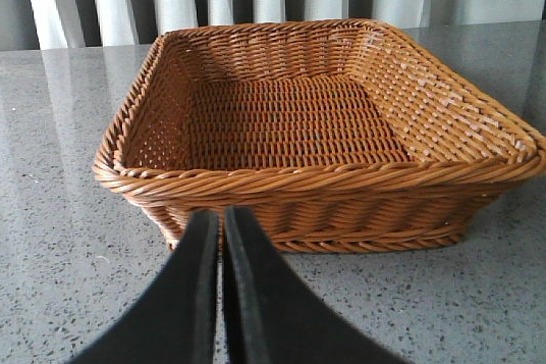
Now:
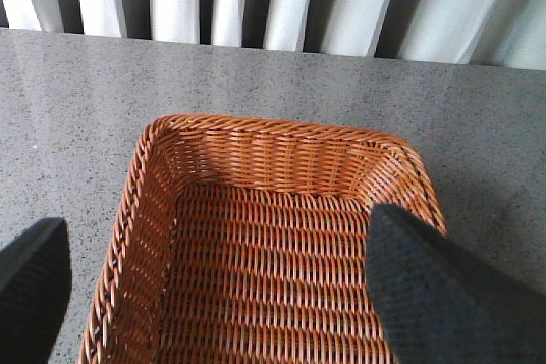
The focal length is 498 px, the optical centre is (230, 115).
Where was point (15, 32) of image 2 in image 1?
[47, 51]
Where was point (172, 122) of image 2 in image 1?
[181, 32]
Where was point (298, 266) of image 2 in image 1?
[301, 106]
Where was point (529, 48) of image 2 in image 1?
[476, 5]
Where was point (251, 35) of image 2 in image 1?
hidden
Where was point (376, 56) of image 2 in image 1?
hidden
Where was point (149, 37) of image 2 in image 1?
hidden
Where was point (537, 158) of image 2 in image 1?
[499, 55]
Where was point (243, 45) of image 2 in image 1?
hidden
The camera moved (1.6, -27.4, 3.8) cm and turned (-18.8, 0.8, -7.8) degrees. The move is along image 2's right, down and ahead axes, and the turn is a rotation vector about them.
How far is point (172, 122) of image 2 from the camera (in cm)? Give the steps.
In image 1: (181, 32)
Lens distortion: small
Corrected for the turn = (181, 32) rotated by (18.8, -0.8, 7.8) degrees = (193, -160)
Parallax in y = -160 − 122 = -282 px
Pixels from centre = -160 − 115 = -275 px
Depth = (focal length × move down − pixels from centre × move ahead) / parallax = (498 × (-27.4) − (-275) × 3.8) / (-282) = (-13645.2 − (-1045)) / (-282) = -12600.2 / (-282) = 44.7 cm
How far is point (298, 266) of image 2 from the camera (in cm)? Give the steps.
In image 1: (301, 106)
Lens distortion: small
Corrected for the turn = (301, 106) rotated by (18.8, -0.8, 7.8) degrees = (310, -54)
Parallax in y = -54 − 266 = -320 px
Pixels from centre = -54 − 115 = -169 px
Depth = (focal length × move down − pixels from centre × move ahead) / parallax = (498 × (-27.4) − (-169) × 3.8) / (-320) = (-13645.2 − (-642.2)) / (-320) = -13003 / (-320) = 40.6 cm
